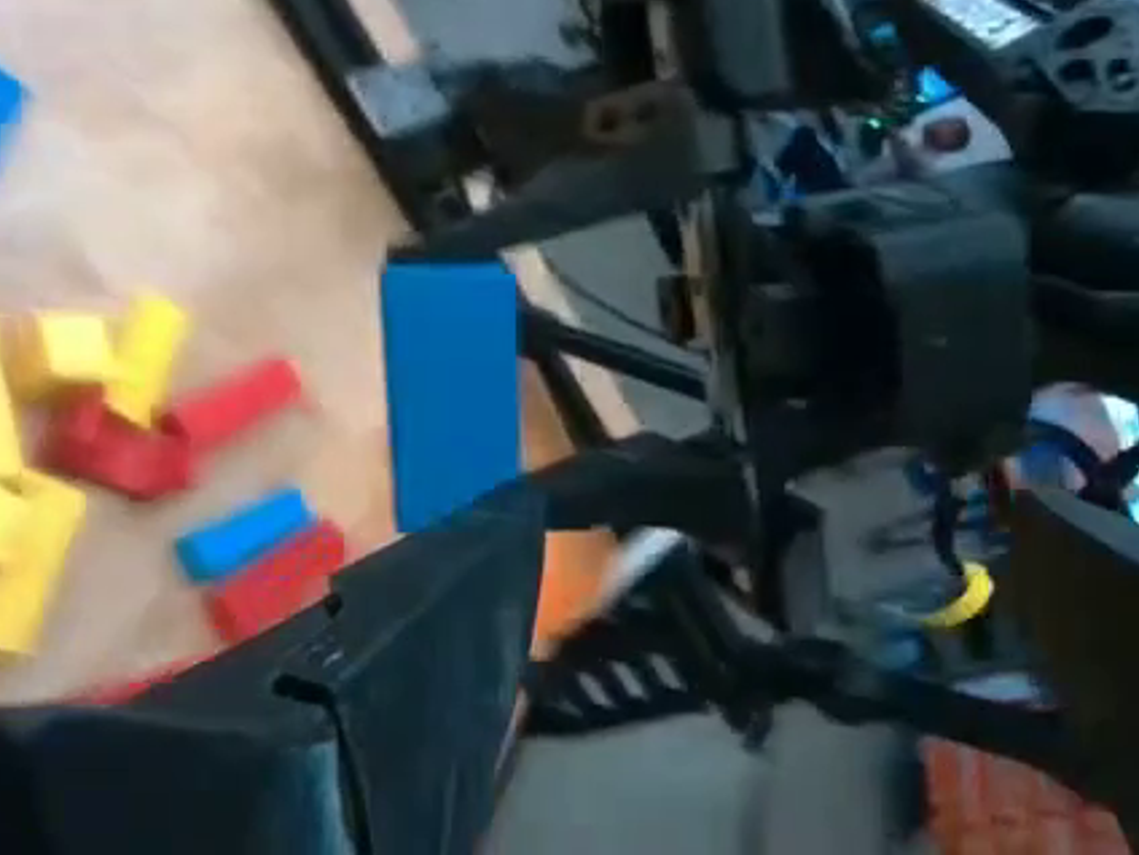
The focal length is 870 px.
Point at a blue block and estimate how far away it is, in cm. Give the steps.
Pixel: (452, 313)
Opposite edges: (387, 398), (516, 395)
Apparent size = √((516 − 387)² + (398 − 395)²) = 129 px
Actual size ≈ 2.8 cm
Depth = focal length × actual size / apparent size = 870 × 2.8 / 129 = 18.9 cm
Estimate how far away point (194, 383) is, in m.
0.48
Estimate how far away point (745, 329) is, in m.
0.23
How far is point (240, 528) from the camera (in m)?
0.46
